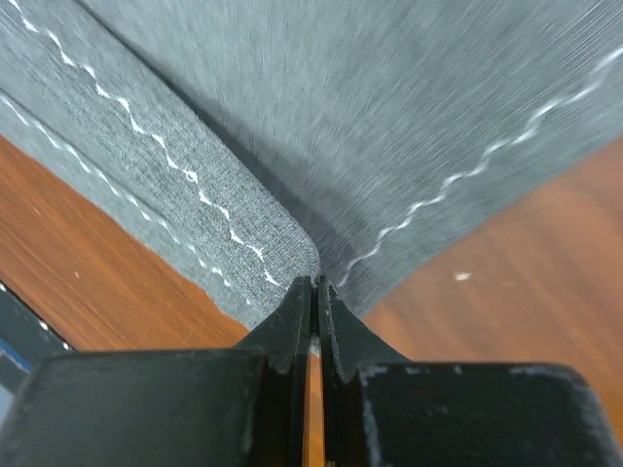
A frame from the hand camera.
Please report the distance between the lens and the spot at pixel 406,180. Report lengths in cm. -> 18 cm
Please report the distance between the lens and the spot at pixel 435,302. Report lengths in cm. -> 20 cm
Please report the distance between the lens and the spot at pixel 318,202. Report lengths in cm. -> 19 cm
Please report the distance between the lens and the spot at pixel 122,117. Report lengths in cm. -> 19 cm
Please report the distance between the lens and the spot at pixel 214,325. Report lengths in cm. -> 25 cm
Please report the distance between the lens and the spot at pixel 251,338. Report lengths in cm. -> 9 cm
